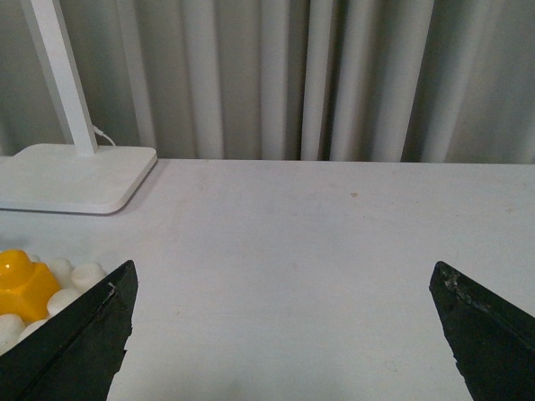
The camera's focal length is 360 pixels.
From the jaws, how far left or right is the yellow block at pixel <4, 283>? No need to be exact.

17 cm to the left

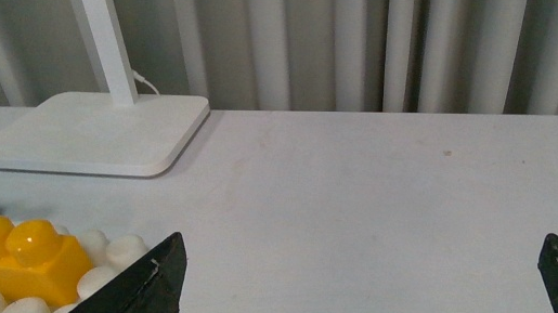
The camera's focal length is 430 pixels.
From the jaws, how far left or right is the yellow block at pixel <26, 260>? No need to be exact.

17 cm to the left

